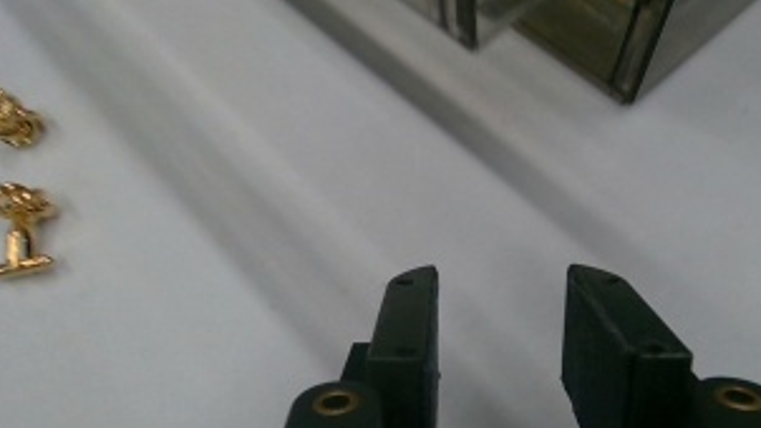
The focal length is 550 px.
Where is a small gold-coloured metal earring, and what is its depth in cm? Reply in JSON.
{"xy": [21, 202], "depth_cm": 14.9}
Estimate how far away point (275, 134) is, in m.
0.169
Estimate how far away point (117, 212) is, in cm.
15.7
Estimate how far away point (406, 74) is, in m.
0.179
